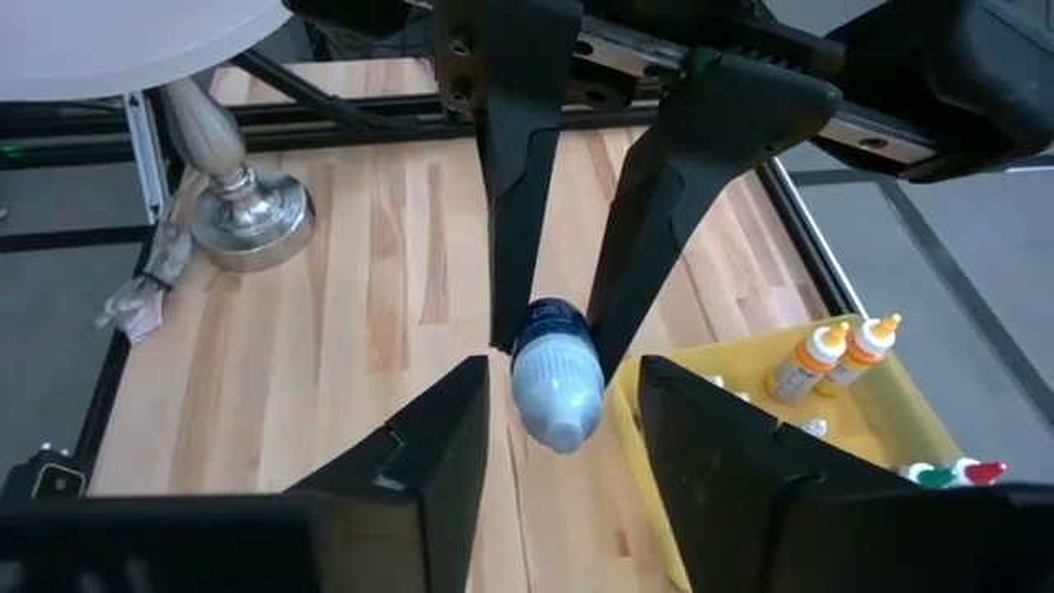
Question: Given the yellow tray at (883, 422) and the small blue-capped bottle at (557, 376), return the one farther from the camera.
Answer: the yellow tray

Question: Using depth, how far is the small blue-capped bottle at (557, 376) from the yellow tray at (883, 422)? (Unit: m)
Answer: 0.536 metres

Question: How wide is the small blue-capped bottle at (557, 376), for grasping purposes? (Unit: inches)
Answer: 0.7 inches

